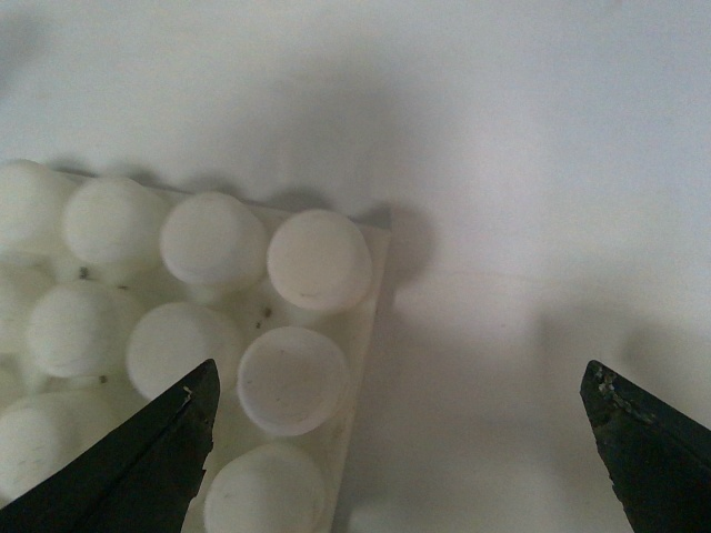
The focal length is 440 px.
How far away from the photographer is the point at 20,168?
0.420 feet

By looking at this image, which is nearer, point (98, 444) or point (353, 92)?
point (98, 444)

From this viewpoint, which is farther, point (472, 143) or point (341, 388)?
point (472, 143)

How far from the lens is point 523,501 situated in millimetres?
120

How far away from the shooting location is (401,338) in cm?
13.4

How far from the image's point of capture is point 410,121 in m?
0.148

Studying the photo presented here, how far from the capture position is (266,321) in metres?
0.123

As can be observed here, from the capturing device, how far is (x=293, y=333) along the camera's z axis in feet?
0.355

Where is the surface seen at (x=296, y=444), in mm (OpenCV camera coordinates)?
(-15, 45, 114)

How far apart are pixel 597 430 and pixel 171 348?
103mm

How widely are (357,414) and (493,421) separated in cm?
3.9

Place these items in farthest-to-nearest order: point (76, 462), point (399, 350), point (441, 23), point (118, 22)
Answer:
1. point (118, 22)
2. point (441, 23)
3. point (399, 350)
4. point (76, 462)

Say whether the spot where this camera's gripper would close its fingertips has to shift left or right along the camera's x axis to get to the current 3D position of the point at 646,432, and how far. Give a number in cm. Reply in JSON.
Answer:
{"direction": "right", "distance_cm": 4.5}

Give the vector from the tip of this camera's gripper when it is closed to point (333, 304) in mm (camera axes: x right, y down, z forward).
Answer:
(-14, -14, 14)

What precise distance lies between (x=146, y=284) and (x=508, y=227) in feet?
0.362

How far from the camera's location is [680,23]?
139 millimetres

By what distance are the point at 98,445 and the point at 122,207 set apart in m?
0.074

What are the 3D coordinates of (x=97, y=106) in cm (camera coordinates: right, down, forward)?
(-10.1, -6.5, 17.0)

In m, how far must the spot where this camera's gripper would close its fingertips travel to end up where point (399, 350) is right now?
0.033

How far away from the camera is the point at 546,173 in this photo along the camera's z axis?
0.447 feet

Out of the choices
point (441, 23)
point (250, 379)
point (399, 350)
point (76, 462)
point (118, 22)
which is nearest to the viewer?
point (76, 462)

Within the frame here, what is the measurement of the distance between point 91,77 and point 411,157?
0.436 feet

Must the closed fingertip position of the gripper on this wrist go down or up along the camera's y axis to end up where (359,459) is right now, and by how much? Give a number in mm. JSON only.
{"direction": "down", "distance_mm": 32}

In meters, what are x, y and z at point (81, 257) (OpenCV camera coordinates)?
(-0.077, -0.004, 0.123)

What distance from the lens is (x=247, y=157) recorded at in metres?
0.154

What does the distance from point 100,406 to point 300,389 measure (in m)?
0.060

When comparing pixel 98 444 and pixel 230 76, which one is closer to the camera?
pixel 98 444
